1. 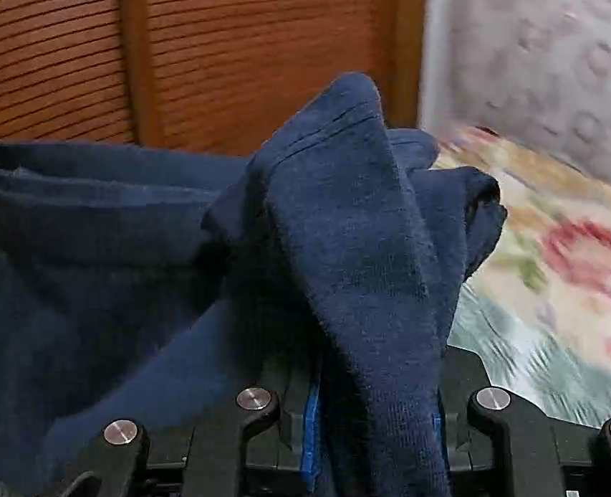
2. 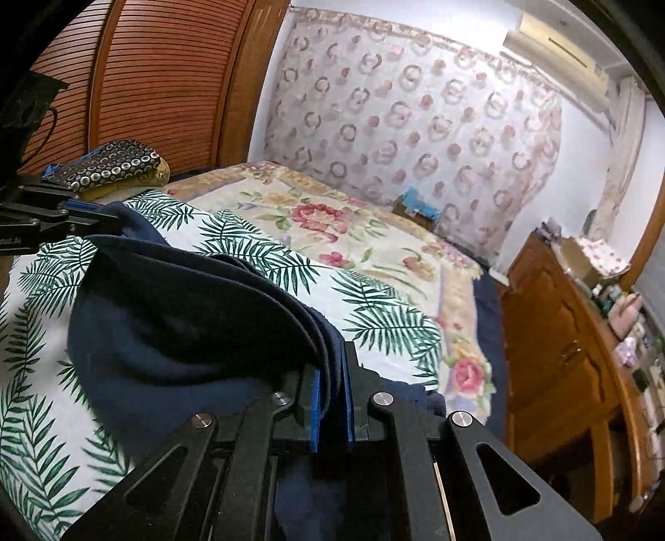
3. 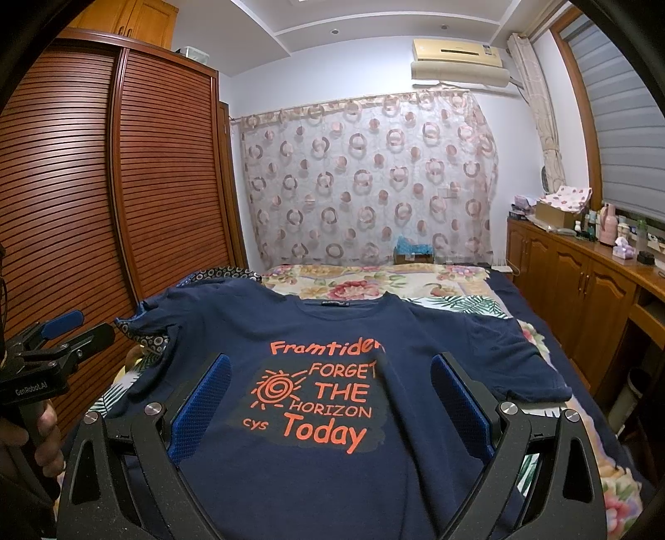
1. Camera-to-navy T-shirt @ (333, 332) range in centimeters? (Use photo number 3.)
40cm
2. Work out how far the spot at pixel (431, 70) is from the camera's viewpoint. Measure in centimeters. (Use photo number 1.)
195cm
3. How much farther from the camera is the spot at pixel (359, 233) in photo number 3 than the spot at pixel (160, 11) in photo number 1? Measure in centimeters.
143cm
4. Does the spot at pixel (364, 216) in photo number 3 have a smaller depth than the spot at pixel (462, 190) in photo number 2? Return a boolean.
false
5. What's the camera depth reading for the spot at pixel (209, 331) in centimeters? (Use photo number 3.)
41cm
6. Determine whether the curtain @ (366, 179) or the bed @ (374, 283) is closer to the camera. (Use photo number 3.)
the bed
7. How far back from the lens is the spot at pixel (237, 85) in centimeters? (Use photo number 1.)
87cm
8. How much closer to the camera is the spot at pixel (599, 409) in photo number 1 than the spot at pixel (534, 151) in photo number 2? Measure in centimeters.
72cm
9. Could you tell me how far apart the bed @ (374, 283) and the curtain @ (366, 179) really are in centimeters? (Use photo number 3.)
105cm
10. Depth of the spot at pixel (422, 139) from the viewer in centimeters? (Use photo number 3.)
172cm
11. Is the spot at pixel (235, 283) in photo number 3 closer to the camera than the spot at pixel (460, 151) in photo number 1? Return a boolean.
true
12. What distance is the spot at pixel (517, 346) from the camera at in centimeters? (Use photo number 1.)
54cm
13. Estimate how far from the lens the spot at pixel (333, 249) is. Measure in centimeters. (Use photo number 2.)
85cm
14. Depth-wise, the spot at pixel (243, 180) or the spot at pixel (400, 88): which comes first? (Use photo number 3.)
the spot at pixel (400, 88)
